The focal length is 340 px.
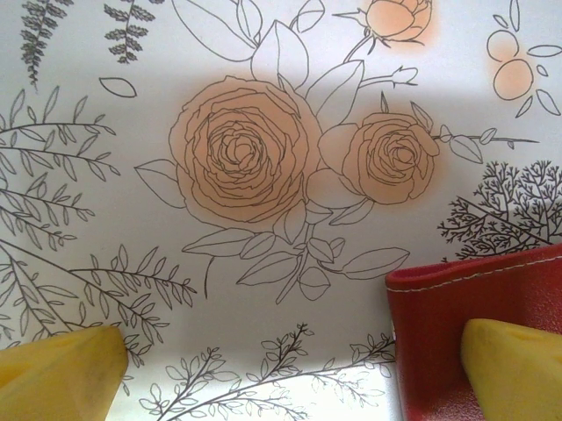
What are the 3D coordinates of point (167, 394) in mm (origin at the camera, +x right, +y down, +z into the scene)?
(-33, 52, 97)

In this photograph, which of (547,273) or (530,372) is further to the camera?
(547,273)

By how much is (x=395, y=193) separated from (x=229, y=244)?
4.9 centimetres

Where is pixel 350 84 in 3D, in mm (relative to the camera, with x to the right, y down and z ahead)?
(18, -35, 93)

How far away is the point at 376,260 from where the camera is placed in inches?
3.92

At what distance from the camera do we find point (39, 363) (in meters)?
0.069

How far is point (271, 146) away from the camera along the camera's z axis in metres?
0.093

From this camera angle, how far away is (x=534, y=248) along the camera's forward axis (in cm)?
9.6

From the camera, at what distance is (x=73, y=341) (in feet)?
0.259

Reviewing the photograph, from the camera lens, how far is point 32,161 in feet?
0.284

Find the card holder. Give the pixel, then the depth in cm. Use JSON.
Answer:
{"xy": [457, 303], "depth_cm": 9.2}

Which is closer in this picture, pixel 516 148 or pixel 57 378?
pixel 57 378

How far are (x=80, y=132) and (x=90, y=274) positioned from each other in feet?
0.123

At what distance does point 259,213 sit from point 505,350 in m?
0.066

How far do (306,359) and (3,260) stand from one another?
8.6cm

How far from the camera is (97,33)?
8.5 centimetres

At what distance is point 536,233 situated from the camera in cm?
10.5
